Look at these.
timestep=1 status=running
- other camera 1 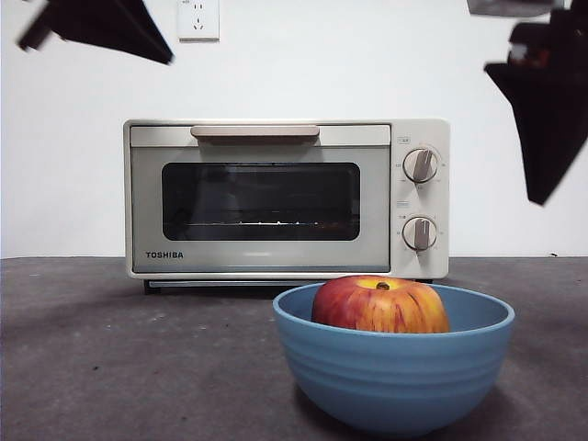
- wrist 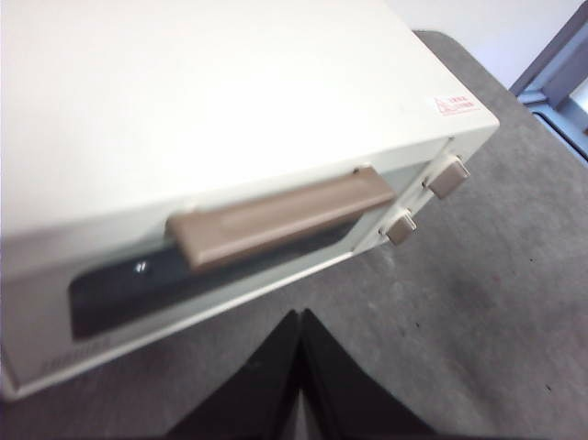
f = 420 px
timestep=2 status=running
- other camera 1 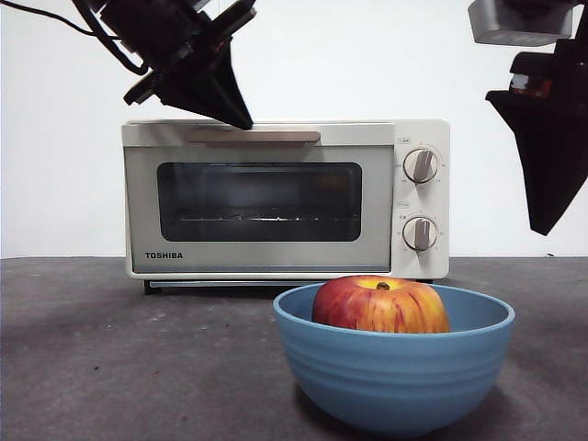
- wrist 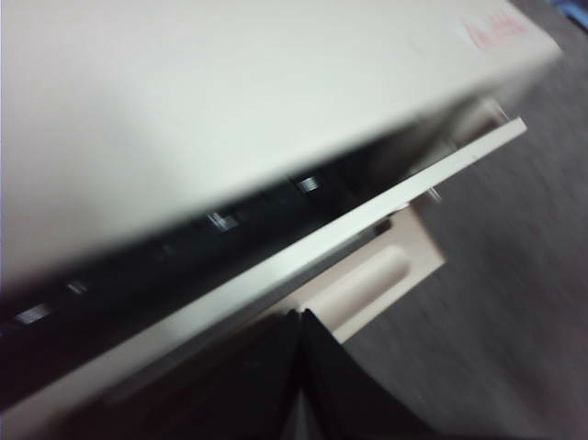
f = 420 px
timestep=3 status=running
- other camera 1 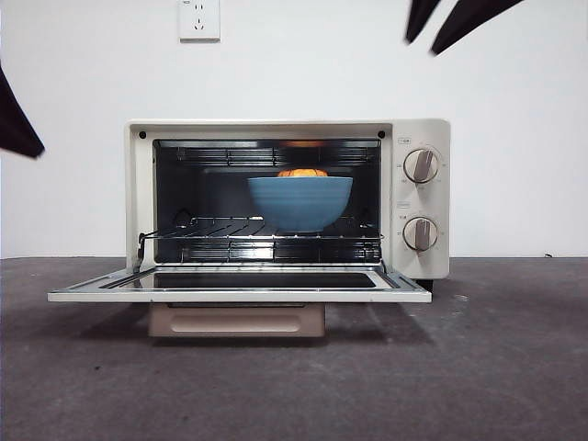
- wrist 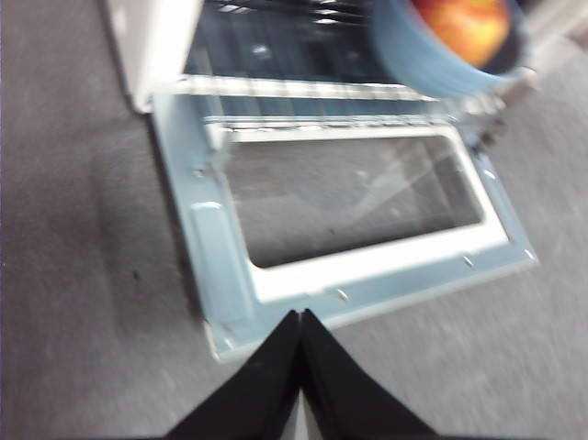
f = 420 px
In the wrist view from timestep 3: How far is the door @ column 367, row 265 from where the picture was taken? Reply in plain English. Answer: The door @ column 367, row 265 appears at a camera distance of 28.4 cm.
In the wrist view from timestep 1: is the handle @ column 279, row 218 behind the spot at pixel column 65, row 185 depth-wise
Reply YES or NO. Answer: YES
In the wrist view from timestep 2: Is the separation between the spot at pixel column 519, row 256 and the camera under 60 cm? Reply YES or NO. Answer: YES
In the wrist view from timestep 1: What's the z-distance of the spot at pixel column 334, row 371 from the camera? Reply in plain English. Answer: From the lens, the spot at pixel column 334, row 371 is about 8.4 cm away.
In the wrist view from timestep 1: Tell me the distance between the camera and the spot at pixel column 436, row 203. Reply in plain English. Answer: Relative to the camera, the spot at pixel column 436, row 203 sits at a depth of 59.7 cm.
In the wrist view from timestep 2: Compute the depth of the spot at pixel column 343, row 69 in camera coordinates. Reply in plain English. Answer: Along the camera's viewing axis, the spot at pixel column 343, row 69 is 16.0 cm out.
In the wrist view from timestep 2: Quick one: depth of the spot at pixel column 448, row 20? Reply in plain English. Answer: The spot at pixel column 448, row 20 appears at a camera distance of 19.9 cm.
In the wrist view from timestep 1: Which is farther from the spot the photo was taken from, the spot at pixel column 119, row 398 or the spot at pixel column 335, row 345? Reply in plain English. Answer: Out of the spot at pixel column 119, row 398 and the spot at pixel column 335, row 345, the one further from the camera is the spot at pixel column 119, row 398.
